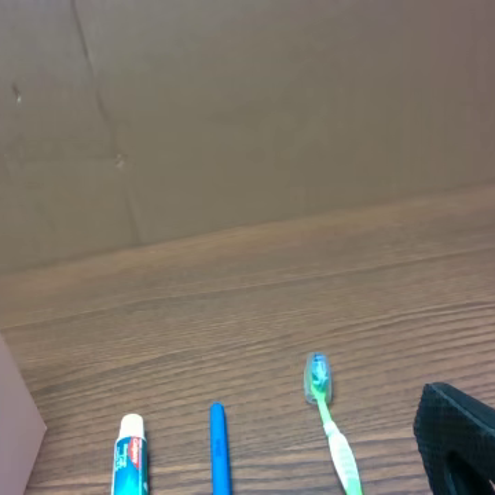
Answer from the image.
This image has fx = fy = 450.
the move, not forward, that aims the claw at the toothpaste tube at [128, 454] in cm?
5 cm left, then 17 cm down

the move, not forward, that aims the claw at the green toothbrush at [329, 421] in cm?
9 cm right, then 16 cm down

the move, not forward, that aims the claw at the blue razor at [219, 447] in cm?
1 cm right, then 17 cm down

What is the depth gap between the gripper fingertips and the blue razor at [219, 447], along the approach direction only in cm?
14 cm

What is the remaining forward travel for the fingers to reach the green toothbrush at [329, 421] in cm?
15 cm

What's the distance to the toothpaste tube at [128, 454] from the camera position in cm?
29 cm

